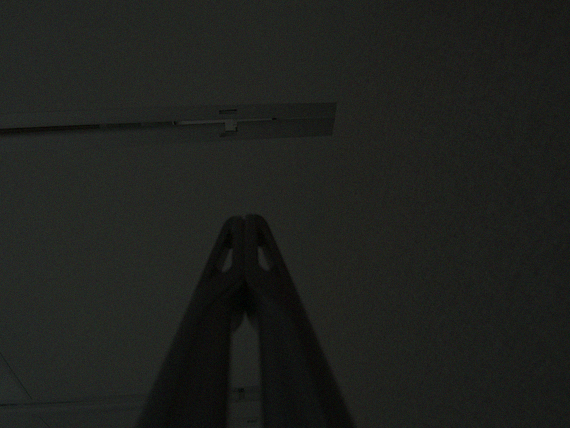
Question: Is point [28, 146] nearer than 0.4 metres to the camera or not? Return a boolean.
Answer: False

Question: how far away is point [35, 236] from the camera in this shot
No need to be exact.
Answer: 0.76 metres

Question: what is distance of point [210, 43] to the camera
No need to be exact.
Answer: 0.61 metres

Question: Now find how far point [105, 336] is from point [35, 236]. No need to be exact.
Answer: 0.41 metres

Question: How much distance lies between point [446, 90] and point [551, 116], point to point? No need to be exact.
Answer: 0.07 metres

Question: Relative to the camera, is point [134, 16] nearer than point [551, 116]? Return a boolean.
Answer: False

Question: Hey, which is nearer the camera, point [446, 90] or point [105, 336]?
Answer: Point [446, 90]

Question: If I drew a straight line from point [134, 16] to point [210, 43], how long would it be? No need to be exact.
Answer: 0.14 metres

